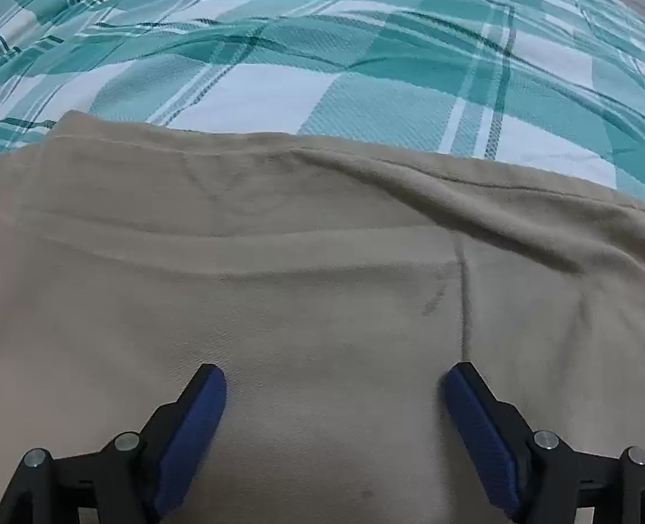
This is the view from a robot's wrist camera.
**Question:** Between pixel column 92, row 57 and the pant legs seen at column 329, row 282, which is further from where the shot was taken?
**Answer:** pixel column 92, row 57

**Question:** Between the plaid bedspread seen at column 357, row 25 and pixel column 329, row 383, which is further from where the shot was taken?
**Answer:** plaid bedspread seen at column 357, row 25

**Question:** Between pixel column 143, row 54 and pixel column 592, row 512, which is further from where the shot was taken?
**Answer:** pixel column 143, row 54

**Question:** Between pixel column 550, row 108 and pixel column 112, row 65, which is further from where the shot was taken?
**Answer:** pixel column 112, row 65

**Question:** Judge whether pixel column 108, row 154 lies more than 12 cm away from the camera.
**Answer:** Yes.

